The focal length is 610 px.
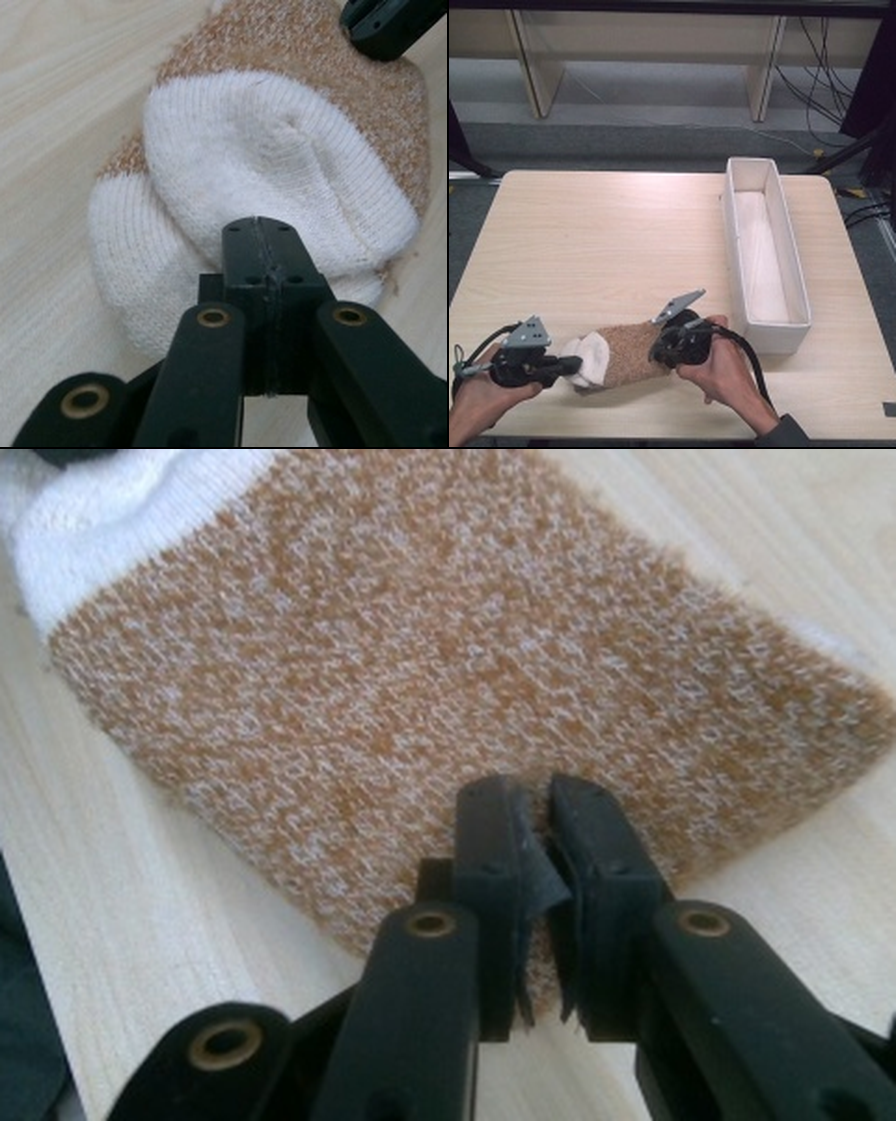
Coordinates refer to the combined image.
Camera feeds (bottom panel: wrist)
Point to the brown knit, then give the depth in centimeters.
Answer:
[469, 629], 11.6 centimeters

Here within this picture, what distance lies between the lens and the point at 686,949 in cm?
6.5

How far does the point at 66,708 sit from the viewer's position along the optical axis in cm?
19.1

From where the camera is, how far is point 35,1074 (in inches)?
9.54

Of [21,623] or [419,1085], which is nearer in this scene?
[419,1085]

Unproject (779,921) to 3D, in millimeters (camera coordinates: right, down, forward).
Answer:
(76, 31, 135)

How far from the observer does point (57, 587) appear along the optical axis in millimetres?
125

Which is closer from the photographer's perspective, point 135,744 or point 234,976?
point 135,744

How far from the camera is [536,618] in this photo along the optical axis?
0.376 ft

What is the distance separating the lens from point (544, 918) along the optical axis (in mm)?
92

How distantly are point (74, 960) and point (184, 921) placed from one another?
1.29 inches

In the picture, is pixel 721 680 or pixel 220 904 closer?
pixel 721 680

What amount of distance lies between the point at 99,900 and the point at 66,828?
25 millimetres

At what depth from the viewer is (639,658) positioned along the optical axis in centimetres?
10.9

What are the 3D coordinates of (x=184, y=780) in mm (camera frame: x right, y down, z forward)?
(-48, -1, 112)

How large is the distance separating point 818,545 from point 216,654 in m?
0.156

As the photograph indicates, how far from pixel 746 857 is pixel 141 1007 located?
6.18 inches

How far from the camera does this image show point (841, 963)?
130mm
